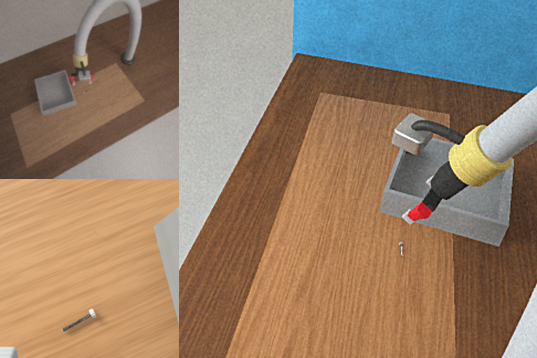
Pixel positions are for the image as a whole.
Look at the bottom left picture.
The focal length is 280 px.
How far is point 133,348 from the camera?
0.680 feet

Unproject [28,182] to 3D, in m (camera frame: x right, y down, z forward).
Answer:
(-0.045, -0.064, 0.212)

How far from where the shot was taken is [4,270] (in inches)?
8.12

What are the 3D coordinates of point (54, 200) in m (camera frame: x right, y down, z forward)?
(-0.026, -0.050, 0.212)

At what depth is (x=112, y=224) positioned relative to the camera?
21.3 centimetres

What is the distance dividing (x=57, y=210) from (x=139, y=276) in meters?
0.079

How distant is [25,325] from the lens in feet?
0.670

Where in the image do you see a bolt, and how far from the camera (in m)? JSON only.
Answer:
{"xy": [81, 320], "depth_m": 0.202}

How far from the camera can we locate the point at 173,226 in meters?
0.177

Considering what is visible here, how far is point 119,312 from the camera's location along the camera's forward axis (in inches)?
8.21

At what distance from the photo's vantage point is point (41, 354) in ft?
0.668

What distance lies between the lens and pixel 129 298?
210 millimetres
